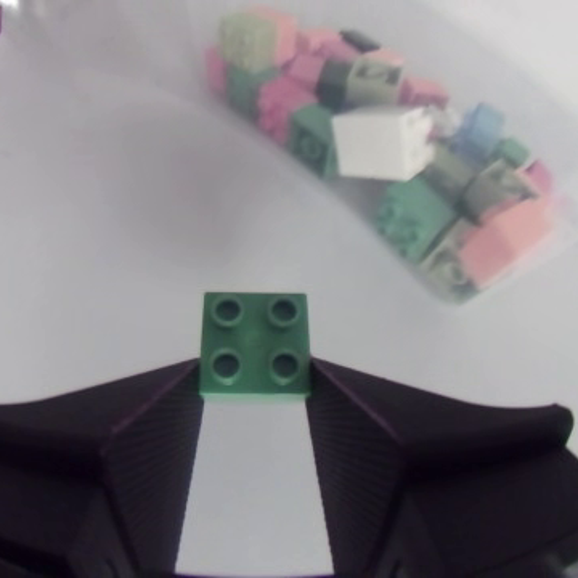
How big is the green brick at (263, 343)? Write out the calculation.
Real span ≈ 3.0 cm
Edge pixels: (201, 343), (309, 343)
Span in pixels = 309 - 201 = 108 px
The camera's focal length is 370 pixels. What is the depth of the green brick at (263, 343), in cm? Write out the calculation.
Distance = focal length · real span / span in pixels = 370 · 3.0 / 108 = 10.3 cm
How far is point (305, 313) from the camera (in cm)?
10.4
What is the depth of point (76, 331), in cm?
15.3
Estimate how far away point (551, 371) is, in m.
0.149
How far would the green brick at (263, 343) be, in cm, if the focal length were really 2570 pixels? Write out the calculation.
Distance = focal length · real span / span in pixels = 2570 · 3.0 / 108 = 71.4 cm
